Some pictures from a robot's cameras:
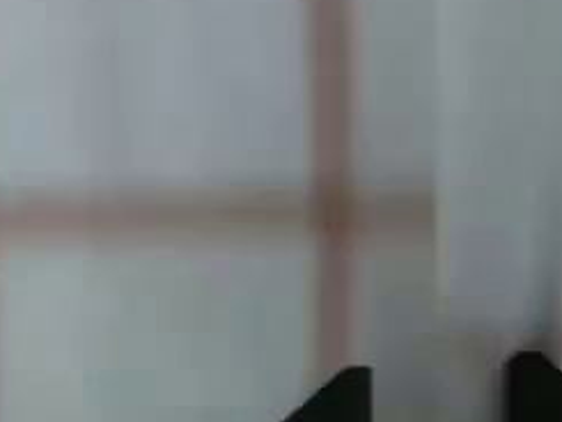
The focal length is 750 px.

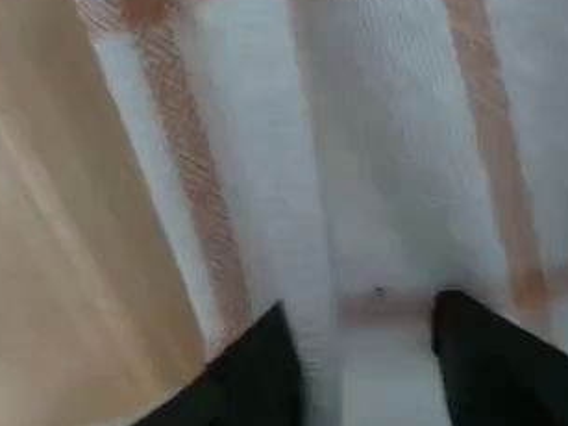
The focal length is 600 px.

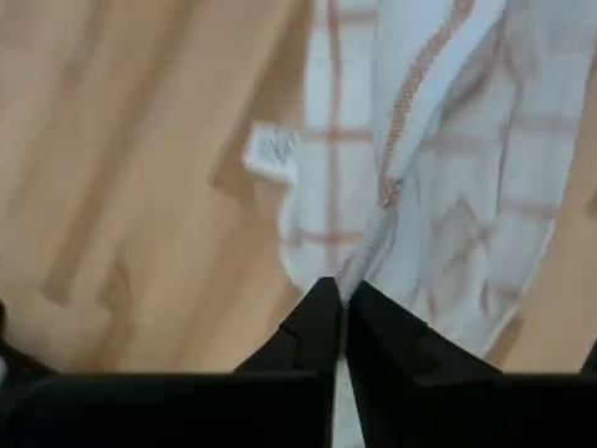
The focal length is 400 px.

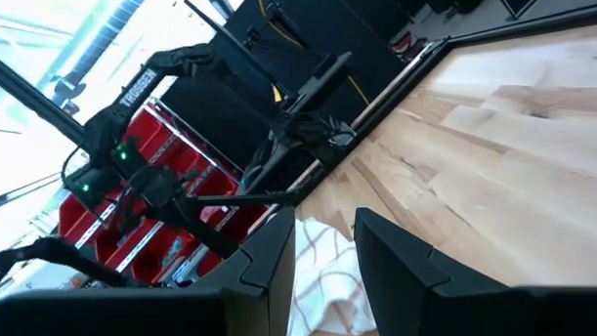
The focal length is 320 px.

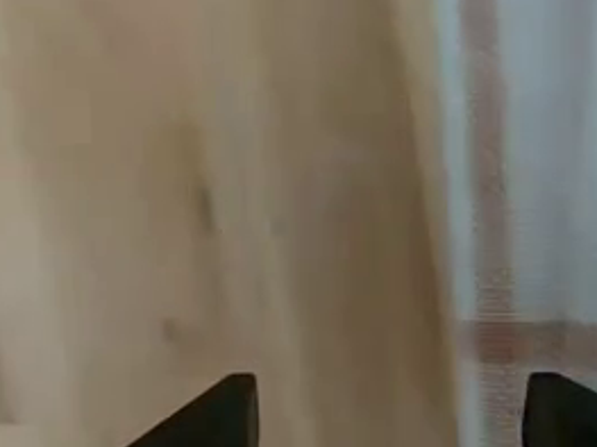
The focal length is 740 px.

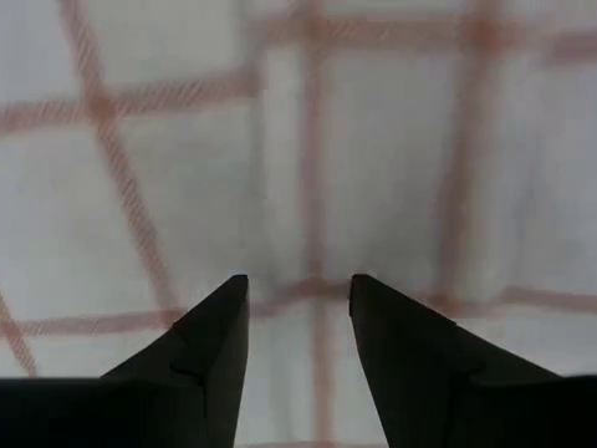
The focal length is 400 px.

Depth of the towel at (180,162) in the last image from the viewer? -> 9.6 centimeters
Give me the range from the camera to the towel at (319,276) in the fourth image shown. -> 47.3 centimeters
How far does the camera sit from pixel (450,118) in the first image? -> 11.3 centimeters
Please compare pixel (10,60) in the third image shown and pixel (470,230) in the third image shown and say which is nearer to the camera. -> Pixel (470,230) in the third image shown
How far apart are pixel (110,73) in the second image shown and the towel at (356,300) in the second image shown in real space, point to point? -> 5.9 centimeters
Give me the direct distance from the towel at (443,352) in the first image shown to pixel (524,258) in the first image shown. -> 2.0 centimeters
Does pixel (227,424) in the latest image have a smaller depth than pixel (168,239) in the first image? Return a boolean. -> True
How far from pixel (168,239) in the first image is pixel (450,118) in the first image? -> 4.8 centimeters
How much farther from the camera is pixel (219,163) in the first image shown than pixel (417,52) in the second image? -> 2.7 centimeters
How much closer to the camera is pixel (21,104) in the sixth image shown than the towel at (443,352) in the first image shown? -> 2.9 centimeters
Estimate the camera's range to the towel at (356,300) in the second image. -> 10.9 centimeters
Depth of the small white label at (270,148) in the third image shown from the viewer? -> 32.0 centimeters
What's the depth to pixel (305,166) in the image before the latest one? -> 14.2 centimeters
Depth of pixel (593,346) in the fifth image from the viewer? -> 12.2 centimeters
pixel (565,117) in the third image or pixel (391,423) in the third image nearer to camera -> Pixel (391,423) in the third image
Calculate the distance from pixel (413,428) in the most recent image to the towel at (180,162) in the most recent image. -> 7.5 centimeters
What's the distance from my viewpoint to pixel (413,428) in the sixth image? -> 7.3 centimeters
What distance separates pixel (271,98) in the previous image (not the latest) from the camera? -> 14.4 centimeters
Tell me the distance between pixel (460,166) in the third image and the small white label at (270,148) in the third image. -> 14.4 centimeters
